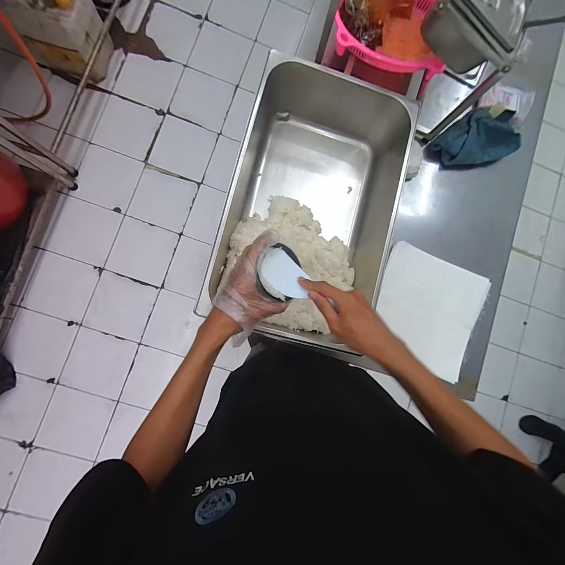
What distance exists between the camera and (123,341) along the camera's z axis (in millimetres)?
1397

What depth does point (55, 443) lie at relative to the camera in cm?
132.6

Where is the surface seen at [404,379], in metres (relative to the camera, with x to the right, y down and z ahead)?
(0.163, 0.129, 0.360)

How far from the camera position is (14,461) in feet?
4.260

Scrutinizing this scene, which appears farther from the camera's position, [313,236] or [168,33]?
[168,33]

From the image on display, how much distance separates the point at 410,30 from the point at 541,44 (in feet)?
1.491

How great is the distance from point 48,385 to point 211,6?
7.231 feet

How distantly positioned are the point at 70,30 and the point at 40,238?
2.970 feet

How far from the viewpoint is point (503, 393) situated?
1657 millimetres

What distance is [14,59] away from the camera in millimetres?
1370

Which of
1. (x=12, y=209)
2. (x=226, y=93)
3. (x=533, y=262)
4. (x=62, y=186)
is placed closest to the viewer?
(x=12, y=209)

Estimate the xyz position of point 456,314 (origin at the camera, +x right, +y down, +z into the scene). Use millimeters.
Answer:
(429, 79, 666)

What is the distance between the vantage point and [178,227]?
1442 millimetres

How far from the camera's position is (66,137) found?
4.406ft

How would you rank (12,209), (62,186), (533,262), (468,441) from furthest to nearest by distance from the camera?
(533,262) → (62,186) → (12,209) → (468,441)

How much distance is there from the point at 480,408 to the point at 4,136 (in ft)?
8.540

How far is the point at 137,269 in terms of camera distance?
1415 mm

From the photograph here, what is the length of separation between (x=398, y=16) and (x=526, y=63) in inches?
18.31

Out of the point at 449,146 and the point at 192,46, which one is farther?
the point at 192,46

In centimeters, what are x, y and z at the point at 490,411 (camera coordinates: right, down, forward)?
(120.9, 75.2, 157.1)

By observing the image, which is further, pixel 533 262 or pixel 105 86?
pixel 533 262

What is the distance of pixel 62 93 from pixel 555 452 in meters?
3.403

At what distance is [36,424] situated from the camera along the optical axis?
4.305 feet
